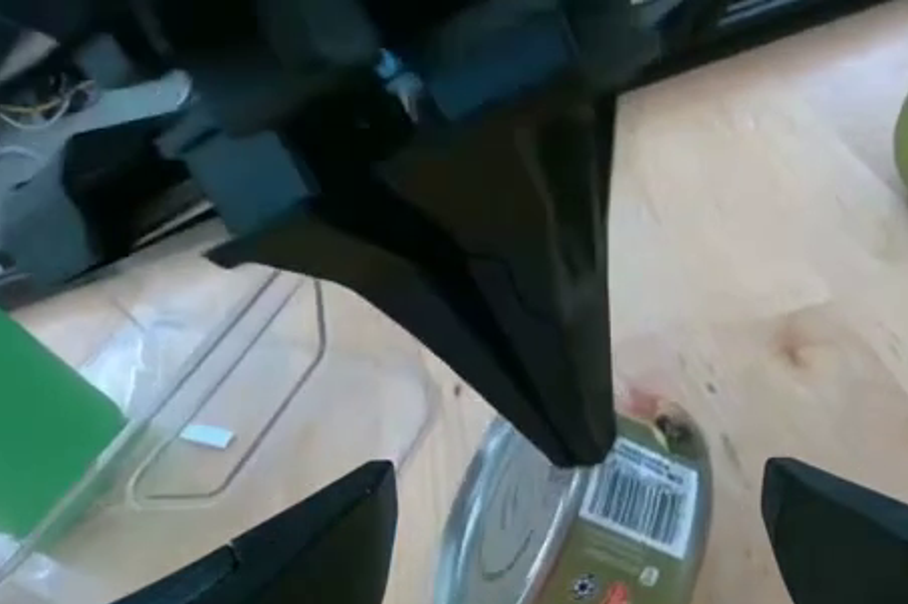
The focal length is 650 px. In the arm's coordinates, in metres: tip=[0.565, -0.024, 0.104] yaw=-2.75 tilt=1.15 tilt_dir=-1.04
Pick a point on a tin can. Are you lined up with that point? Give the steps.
Tin can: pixel (575, 542)
Going straight down, the gripper lands at: (614, 567)
Offset right in the image: about -0.007 m
Offset up in the image: about 0.003 m
Image right, in the arm's axes = (cos(yaw), sin(yaw)) = (cos(-2.75), sin(-2.75)) = (-0.924, -0.382)
Image up, in the arm's axes = (-sin(yaw), cos(yaw)) = (0.382, -0.924)
Move = offset right * image right + offset up * image up = -0.007 * (-0.924, -0.382) + 0.003 * (0.382, -0.924) = (0.008, 0.000) m
New position = tip + move = (0.565, -0.024) + (0.008, 0.000) = (0.573, -0.024) m
Length of the move = sqrt(0.008^2 + 0.000^2) = 0.008 m
Lined up (within 0.02 m)? 0.008 < 0.02, so yes
